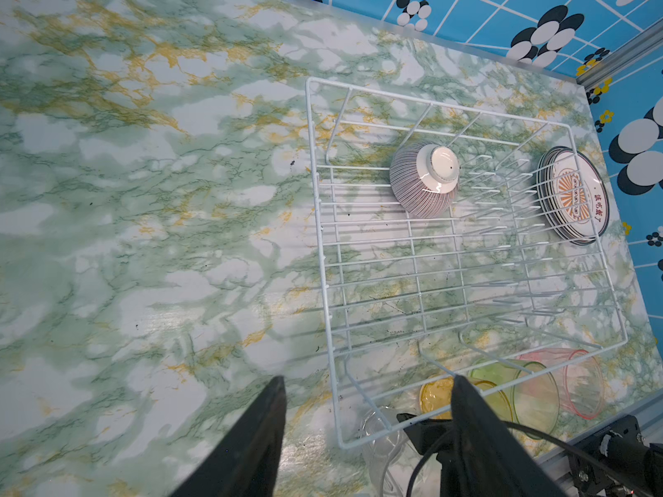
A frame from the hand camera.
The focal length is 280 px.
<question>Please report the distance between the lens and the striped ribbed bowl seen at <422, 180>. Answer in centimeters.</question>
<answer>36.2</answer>
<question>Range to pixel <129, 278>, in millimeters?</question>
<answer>324</answer>
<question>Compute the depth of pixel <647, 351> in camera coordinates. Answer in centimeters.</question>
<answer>53.8</answer>
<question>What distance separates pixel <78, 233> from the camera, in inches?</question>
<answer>12.6</answer>
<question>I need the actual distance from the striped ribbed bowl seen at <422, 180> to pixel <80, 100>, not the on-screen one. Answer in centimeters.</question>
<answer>40.3</answer>
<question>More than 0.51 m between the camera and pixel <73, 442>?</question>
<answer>No</answer>
